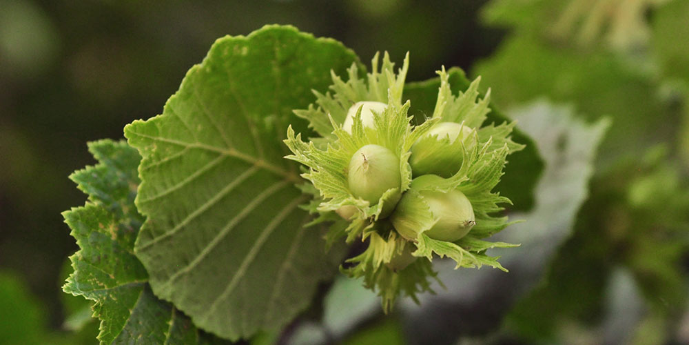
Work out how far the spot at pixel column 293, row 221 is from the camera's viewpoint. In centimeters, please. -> 24.7cm.
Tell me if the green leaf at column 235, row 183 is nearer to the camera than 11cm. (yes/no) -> No.
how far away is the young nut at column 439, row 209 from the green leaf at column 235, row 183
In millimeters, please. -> 65mm.
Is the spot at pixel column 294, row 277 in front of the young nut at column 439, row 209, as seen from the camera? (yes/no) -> No.
